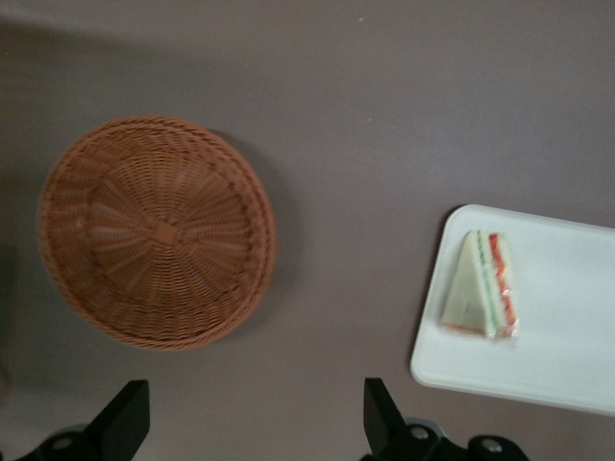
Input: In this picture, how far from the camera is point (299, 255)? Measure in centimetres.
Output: Approximately 51 cm.
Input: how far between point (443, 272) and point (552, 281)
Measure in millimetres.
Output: The distance is about 156 mm.
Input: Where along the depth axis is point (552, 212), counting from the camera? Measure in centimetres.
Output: That's 50 cm.
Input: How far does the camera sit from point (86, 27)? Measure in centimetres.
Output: 46 cm.
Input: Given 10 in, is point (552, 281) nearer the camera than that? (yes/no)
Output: No.
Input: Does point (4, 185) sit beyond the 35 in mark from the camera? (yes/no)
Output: No.
